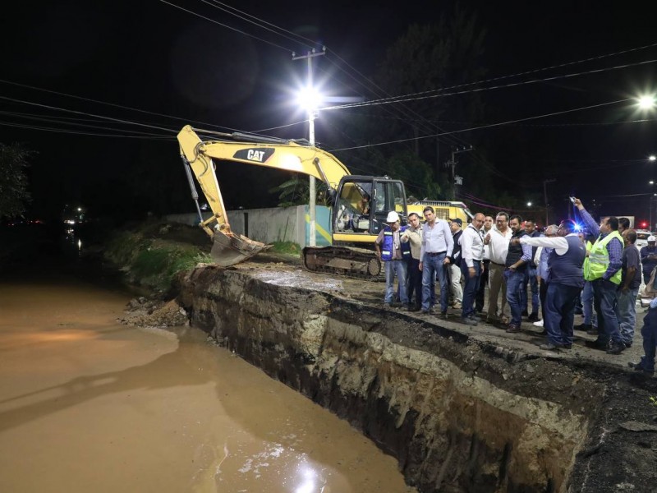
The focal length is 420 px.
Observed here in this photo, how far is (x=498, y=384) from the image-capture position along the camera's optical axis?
450 cm

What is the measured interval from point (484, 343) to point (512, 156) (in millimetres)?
44033

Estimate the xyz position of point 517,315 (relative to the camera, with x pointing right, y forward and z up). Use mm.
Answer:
(2582, 5777, -935)

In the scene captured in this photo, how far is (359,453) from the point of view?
215 inches

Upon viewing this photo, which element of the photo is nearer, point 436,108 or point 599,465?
point 599,465

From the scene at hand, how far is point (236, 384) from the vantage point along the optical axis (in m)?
7.57

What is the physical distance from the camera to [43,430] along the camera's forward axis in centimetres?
570

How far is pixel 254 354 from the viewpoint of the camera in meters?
8.61

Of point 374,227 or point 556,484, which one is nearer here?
point 556,484

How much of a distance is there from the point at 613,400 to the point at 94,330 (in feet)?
34.7

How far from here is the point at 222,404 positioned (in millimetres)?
6738

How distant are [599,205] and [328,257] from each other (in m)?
43.3

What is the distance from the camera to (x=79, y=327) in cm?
1065

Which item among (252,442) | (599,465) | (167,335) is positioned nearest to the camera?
(599,465)

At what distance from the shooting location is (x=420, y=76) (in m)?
32.5

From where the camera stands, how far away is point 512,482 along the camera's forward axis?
4.01 metres

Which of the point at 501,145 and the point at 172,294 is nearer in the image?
the point at 172,294

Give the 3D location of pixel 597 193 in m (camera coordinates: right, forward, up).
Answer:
(29.24, 46.06, 5.76)

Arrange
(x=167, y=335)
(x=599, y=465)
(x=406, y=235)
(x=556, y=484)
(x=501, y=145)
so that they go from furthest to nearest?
(x=501, y=145) → (x=167, y=335) → (x=406, y=235) → (x=556, y=484) → (x=599, y=465)

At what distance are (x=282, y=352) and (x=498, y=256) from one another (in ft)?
13.7

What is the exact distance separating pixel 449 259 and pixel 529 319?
1625 millimetres

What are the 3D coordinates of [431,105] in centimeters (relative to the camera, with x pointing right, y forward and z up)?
(806, 3312, 1101)

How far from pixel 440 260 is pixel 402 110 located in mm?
26498
